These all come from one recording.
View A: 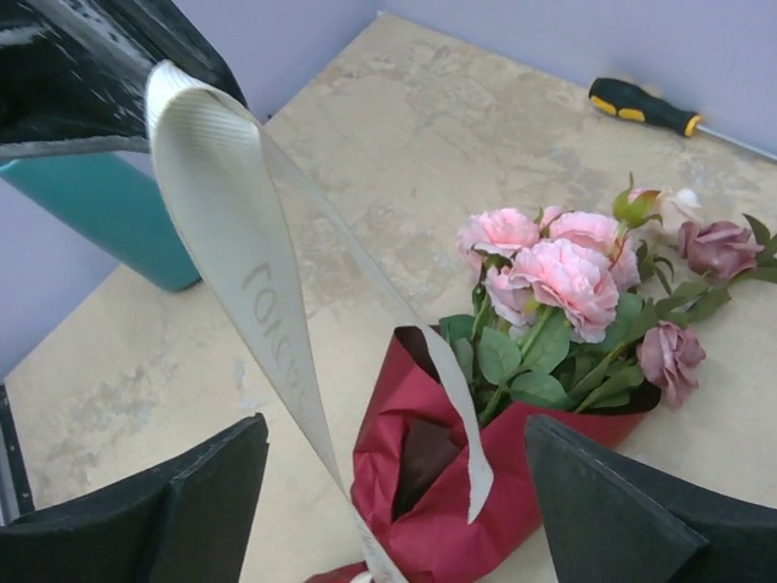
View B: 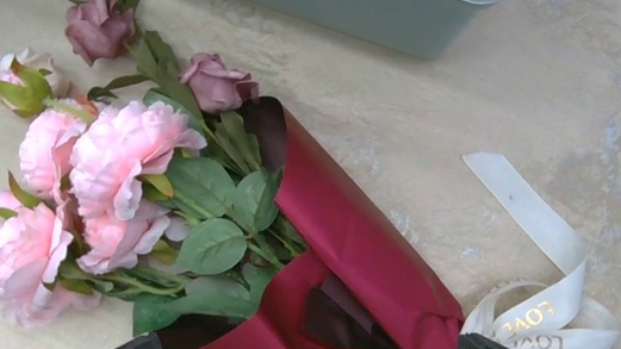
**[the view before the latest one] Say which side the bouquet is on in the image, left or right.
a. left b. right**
b.

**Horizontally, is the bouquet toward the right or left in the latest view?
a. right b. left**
b.

